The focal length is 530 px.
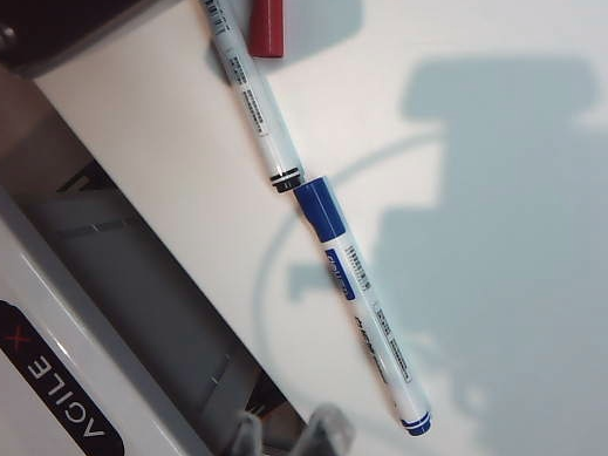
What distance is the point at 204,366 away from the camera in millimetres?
593

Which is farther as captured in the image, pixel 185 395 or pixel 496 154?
pixel 185 395

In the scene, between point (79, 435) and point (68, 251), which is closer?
point (79, 435)

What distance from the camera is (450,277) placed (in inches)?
10.80

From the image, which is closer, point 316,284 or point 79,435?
point 316,284

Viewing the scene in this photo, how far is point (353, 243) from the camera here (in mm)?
273

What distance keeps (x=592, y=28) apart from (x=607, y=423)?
199mm

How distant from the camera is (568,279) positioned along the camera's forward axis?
26.3cm

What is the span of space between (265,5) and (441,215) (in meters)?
0.133

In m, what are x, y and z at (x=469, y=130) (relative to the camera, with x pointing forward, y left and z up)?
(0.258, -0.081, 0.048)

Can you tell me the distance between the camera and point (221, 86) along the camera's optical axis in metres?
0.276

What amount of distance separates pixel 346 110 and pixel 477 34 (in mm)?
72

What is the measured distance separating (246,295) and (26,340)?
146 millimetres

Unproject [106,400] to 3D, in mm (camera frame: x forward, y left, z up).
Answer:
(338, 121, -105)

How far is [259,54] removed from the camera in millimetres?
258

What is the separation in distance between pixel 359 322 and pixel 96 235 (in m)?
0.391

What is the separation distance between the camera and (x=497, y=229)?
0.265m

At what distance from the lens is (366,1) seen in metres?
0.255

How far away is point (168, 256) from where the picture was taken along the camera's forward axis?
321 mm

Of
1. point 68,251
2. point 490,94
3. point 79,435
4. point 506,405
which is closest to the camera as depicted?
point 490,94

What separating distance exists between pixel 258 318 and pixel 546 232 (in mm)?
159

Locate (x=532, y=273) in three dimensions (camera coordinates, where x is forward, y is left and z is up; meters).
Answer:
(0.266, -0.116, -0.023)

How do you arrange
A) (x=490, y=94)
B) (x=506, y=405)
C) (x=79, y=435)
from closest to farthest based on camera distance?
(x=490, y=94) < (x=506, y=405) < (x=79, y=435)
